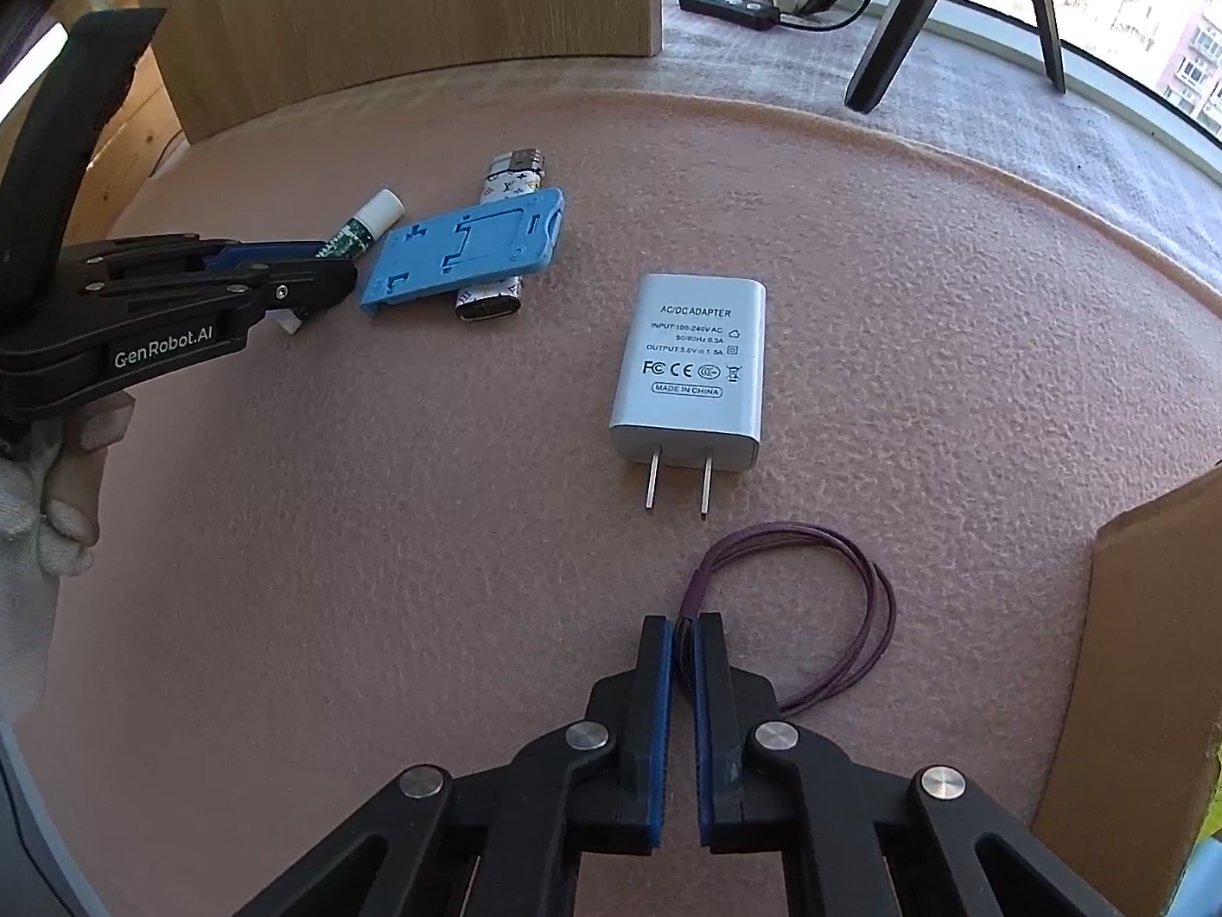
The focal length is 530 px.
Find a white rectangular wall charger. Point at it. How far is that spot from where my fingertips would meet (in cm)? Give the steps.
Where the fingertips would meet: pixel (685, 640), depth: about 12.9 cm
White rectangular wall charger: pixel (690, 387), depth: about 12.3 cm
Forward = object depth - fingertip depth = 12.3 - 12.9 = -0.6 cm
Right of the fingertips: about 0.1 cm
Down from the fingertips: about -6.1 cm
Distance = sqrt(forward^2 + right^2 + down^2) = sqrt((-0.6)^2 + 0.1^2 + (-6.1)^2) = 6.1 cm
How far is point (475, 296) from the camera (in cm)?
15.2
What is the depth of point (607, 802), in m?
0.068
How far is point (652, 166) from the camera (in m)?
0.180
